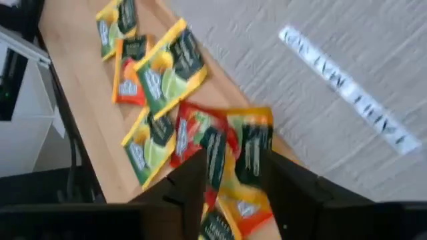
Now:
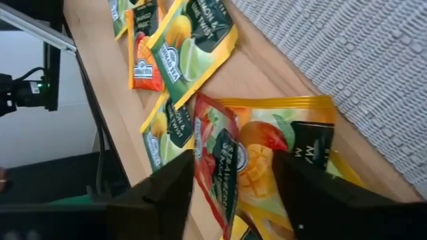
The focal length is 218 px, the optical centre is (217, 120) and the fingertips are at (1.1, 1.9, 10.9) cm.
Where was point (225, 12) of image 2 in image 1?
[199, 56]
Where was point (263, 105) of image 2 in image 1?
[230, 112]
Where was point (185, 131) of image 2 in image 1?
[167, 133]
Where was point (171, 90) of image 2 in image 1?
[153, 104]
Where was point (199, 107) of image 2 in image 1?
[183, 112]
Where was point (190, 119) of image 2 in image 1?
[172, 123]
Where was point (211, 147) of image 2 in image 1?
[199, 139]
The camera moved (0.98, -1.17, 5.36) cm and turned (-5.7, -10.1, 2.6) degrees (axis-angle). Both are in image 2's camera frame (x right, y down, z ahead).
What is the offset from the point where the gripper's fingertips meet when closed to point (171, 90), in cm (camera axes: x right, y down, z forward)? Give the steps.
Same point in image 1: (153, 104)
Lens distortion: small
With the camera's turn undone = (153, 104) rotated by (5.7, 10.1, -2.6) degrees = (191, 85)
Parallax in x = 191 − 171 = 20 px
Pixels from centre = 191 − 217 = -26 px
Depth = (focal length × move right − pixels from centre × move ahead) / parallax = (218 × 0.98 − (-26) × 5.36) / 20 = (213.64 − (-139.36)) / 20 = 353 / 20 = 17.6 cm
Right of the camera = (x − centre x) × depth / focal length = (171 − 217) × 17.6 / 218 = -3.7 cm
Down from the camera = (y − centre y) × depth / focal length = (90 − 120) × 17.6 / 218 = -2.4 cm
From the fingertips = (right, down, depth) − fingertips = (-3.7, -2.4, 17.6) − (1.1, 1.9, 10.9) = (-4.8, -4.3, 6.7) cm
Between the fingers? no
